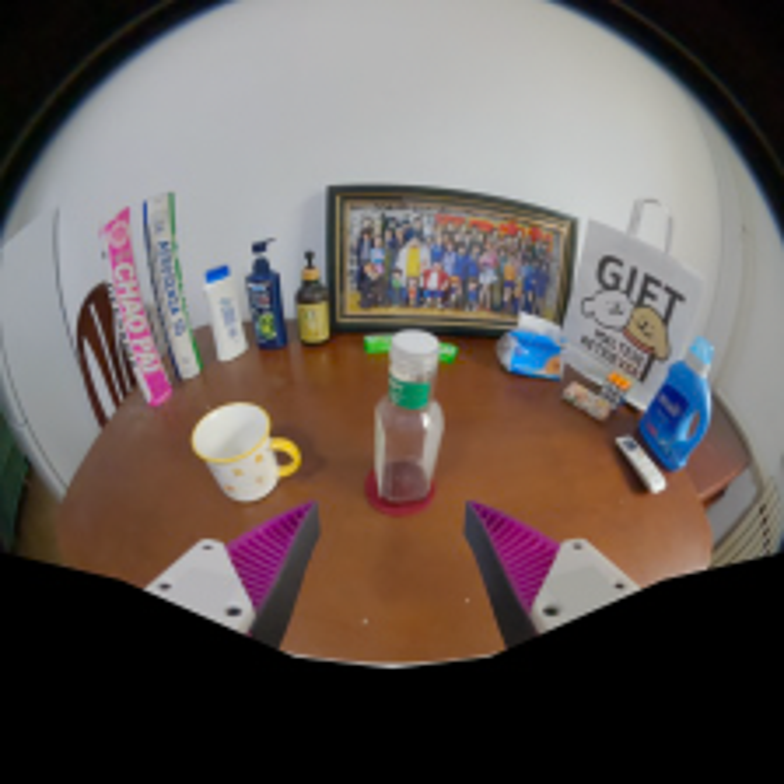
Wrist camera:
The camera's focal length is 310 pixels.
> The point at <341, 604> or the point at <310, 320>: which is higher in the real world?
It's the point at <310, 320>.
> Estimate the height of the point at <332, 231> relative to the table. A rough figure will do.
It's 237 mm up.
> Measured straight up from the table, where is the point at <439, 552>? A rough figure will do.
Its height is 0 mm.
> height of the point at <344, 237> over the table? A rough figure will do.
Its height is 221 mm.
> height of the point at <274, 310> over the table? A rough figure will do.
It's 92 mm up.
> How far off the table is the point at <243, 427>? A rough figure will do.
It's 59 mm up.
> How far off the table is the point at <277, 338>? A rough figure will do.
It's 29 mm up.
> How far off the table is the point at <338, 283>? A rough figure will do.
It's 119 mm up.
